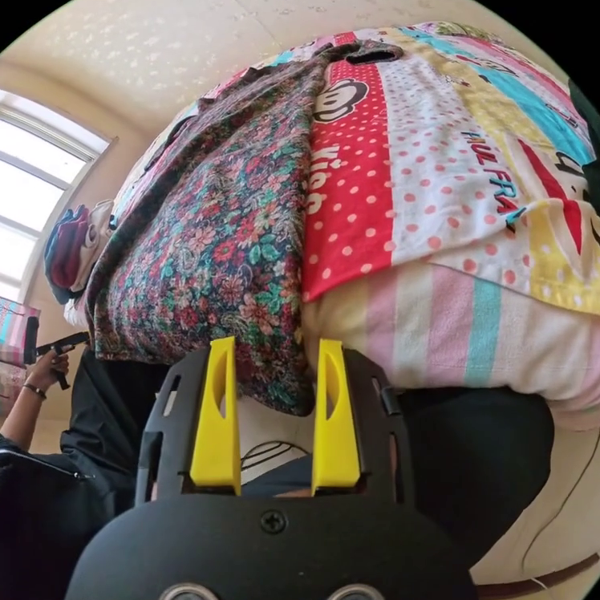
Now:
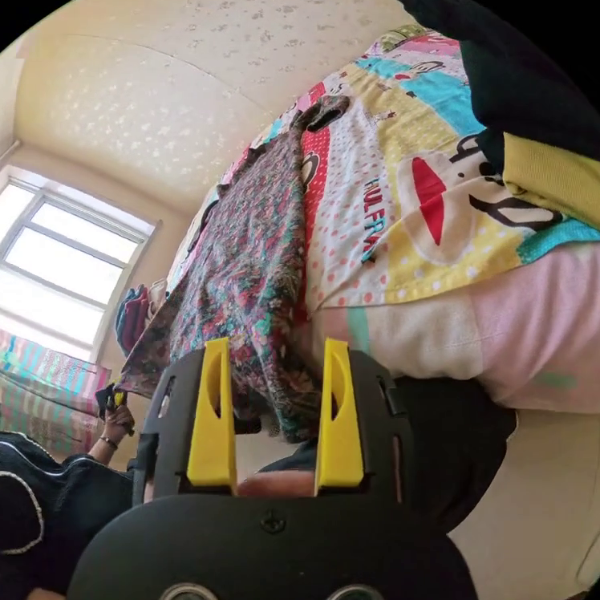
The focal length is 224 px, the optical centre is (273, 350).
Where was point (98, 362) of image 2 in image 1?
[26, 302]
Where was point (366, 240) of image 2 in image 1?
[497, 198]
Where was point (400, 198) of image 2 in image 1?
[519, 171]
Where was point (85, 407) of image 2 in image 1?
[11, 357]
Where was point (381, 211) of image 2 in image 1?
[504, 173]
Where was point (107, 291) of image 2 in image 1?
[44, 216]
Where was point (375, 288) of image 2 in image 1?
[518, 268]
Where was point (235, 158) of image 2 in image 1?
[222, 80]
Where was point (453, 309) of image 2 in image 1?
[580, 331]
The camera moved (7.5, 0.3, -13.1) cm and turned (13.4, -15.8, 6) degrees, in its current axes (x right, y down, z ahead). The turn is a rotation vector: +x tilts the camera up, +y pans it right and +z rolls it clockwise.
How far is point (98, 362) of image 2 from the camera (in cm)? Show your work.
Same point in image 1: (26, 302)
Lens distortion: too large to triangulate
Estimated depth ≈ 144.6 cm
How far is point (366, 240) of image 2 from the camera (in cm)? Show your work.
Same point in image 1: (497, 198)
Lens distortion: too large to triangulate
Estimated depth ≈ 19.5 cm
